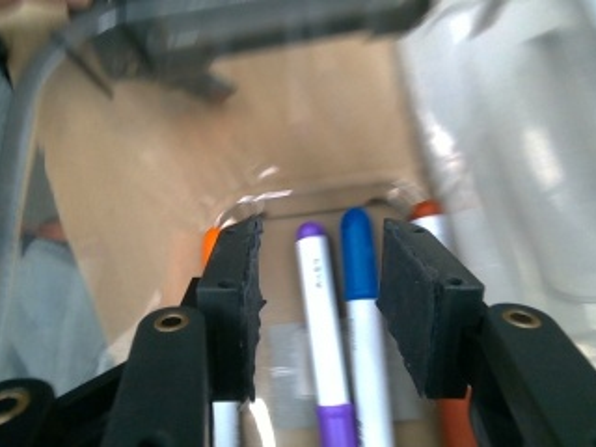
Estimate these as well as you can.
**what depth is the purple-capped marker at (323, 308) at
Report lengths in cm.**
roughly 19.5 centimetres

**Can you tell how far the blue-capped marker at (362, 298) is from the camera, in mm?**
roughly 195 millimetres

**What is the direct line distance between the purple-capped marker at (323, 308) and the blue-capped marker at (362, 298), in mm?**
roughly 19 millimetres

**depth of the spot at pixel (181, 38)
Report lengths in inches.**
roughly 5.2 inches

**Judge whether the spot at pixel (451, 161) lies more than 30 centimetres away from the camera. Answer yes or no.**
no

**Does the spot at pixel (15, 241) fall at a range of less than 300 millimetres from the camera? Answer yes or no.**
yes

